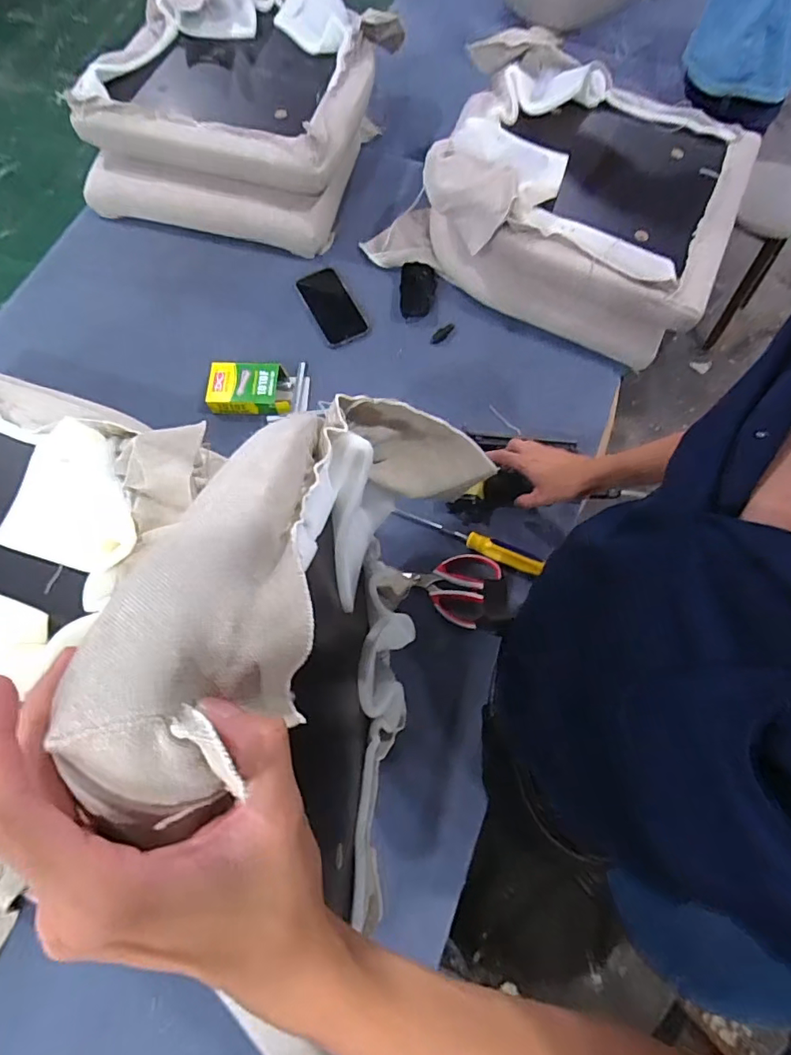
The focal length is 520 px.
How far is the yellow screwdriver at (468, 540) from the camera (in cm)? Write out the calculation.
Opposite edges: (396, 508), (542, 572)
Real size across the view ≈ 23.0 cm
Apparent size = sqrt((542 - 396)^2 + (572 - 508)^2) = 159 px
Depth = focal length * real size / apparent size = 520 * 23.0 / 159 = 75.2 cm
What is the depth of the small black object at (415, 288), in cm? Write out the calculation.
Opposite edges: (417, 263), (417, 320)
Real size across the view ≈ 10.1 cm
Apparent size = 320 - 263 = 57 px
Depth = focal length * real size / apparent size = 520 * 10.1 / 57 = 92.1 cm
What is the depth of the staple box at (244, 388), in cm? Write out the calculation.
Opposite edges: (206, 387), (293, 390)
Real size across the view ≈ 14.1 cm
Apparent size = sqrt((293 - 206)^2 + (390 - 387)^2) = 87 px
Depth = focal length * real size / apparent size = 520 * 14.1 / 87 = 84.3 cm
